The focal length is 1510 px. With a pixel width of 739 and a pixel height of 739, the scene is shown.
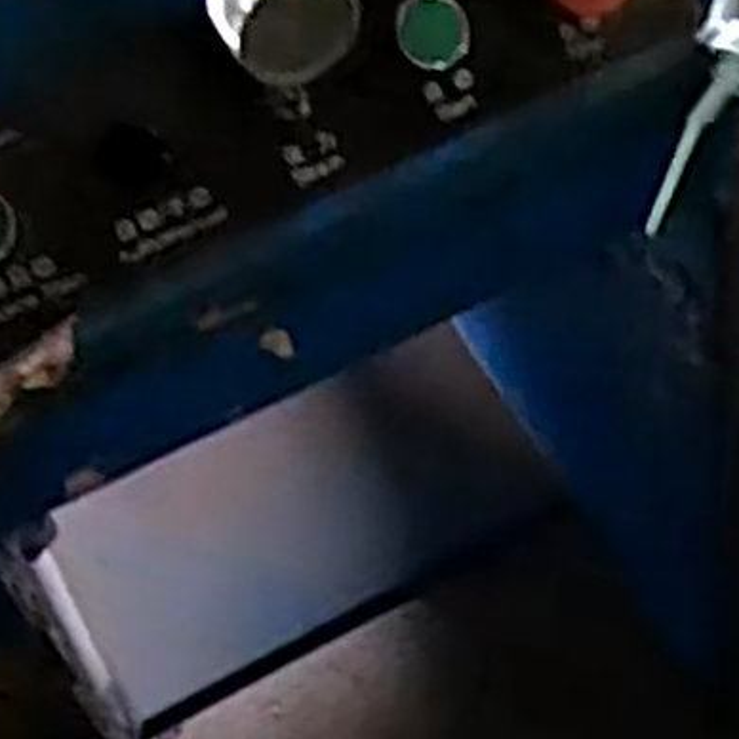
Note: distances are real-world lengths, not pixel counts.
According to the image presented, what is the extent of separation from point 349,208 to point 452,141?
48 mm

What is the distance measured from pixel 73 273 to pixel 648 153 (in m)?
0.241

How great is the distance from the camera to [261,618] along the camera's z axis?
1.160 meters

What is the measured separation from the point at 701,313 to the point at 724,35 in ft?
0.650

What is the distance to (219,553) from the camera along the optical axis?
1131mm

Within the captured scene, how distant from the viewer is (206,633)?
113.8 centimetres

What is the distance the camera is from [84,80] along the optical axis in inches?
21.43

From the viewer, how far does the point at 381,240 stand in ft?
2.017

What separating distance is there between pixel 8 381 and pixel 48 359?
0.016 m

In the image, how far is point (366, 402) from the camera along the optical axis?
1.170 metres

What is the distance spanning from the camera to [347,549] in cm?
118.9

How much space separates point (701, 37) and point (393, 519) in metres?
0.659

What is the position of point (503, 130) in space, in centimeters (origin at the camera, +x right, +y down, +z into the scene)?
(5.3, -9.5, 59.7)

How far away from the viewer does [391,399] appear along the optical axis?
1.170 m

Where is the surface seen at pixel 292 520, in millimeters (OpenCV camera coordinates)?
(-58, 115, 1157)

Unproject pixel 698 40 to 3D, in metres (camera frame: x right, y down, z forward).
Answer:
(0.133, -0.134, 0.605)

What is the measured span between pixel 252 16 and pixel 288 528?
0.702 meters

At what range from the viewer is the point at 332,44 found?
509 millimetres
